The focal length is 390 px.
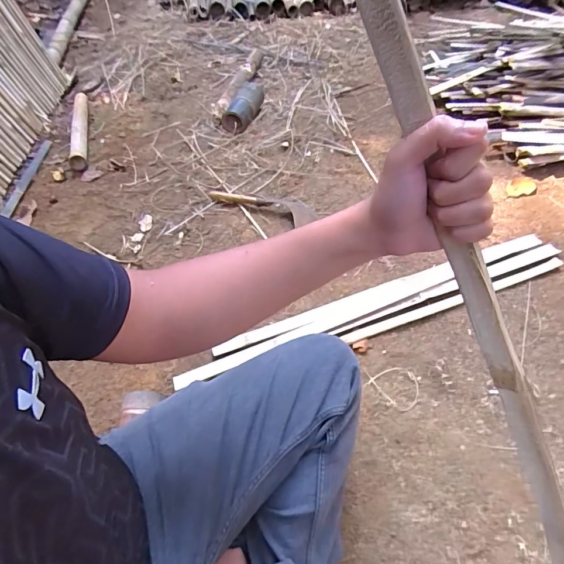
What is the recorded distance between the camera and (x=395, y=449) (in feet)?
2.42

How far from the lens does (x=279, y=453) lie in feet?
1.73

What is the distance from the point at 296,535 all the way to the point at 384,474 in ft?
0.80

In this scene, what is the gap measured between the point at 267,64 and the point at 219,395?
1.83 metres

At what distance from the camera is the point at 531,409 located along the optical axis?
363 mm

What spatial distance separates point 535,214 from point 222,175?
3.223 ft

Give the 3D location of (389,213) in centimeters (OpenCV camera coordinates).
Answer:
(8.6, -5.4, 31.2)

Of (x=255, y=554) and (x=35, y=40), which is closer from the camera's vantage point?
(x=255, y=554)

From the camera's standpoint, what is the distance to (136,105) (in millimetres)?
1835

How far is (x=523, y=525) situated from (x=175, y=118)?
5.770 ft

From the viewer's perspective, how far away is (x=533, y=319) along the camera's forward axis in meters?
0.91

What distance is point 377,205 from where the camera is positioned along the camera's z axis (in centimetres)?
31.4

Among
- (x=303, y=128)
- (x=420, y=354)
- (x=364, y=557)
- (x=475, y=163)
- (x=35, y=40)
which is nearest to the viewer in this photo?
(x=475, y=163)

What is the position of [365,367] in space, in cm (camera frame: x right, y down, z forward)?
(18.1, 18.5, 85.5)

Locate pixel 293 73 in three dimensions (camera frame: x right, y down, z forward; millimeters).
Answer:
(57, -993, 1877)

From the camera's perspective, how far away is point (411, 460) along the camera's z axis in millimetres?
723

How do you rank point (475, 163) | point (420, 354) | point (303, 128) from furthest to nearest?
point (303, 128)
point (420, 354)
point (475, 163)

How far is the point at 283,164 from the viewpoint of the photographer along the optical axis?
1.38 meters

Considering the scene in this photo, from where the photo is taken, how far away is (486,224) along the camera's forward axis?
0.29m

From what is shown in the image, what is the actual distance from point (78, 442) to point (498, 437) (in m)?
0.74

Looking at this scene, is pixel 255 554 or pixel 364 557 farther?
pixel 364 557

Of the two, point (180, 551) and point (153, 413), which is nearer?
point (180, 551)

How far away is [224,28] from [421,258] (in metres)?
2.08
